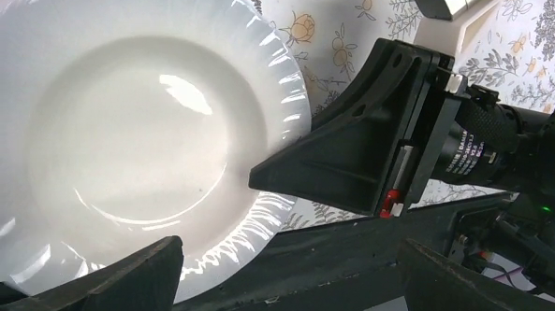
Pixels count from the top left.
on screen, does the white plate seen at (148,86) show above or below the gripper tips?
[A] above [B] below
[A] above
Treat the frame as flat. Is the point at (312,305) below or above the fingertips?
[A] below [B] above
[A] below
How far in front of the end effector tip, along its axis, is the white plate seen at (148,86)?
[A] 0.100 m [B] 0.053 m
[A] 0.100 m
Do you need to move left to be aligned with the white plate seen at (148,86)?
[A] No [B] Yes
[B] Yes
